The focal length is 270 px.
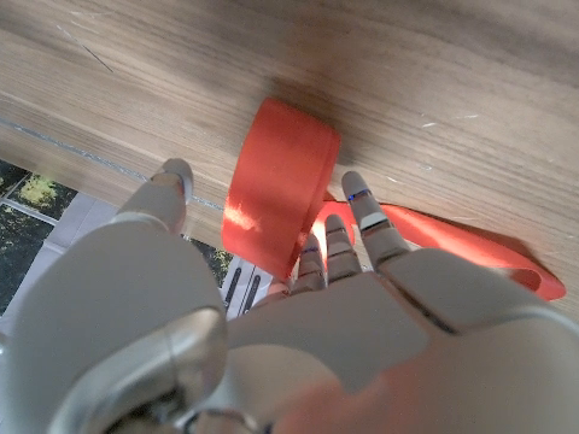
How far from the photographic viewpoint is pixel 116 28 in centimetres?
15.3

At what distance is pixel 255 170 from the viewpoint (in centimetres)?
12.9

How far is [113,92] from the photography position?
206 millimetres

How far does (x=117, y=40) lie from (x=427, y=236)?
0.838 feet

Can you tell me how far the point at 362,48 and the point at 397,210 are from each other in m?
0.131

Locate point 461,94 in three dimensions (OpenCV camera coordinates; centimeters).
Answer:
(7.8, -5.2, 13.6)

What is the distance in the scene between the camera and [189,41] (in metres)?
0.148

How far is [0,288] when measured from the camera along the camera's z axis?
47.3cm

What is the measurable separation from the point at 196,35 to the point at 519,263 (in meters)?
0.256

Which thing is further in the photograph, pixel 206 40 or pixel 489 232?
pixel 489 232

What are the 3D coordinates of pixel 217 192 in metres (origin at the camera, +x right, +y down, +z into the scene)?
(-0.089, -0.028, 0.320)

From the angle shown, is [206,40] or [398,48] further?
[206,40]

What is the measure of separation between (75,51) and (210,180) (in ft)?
0.496

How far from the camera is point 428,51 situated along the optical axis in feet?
0.402

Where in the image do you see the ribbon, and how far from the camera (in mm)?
(282, 181), 128 mm

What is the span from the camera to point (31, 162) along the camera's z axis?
479 mm

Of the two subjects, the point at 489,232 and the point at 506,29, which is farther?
the point at 489,232

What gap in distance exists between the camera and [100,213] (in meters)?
0.565
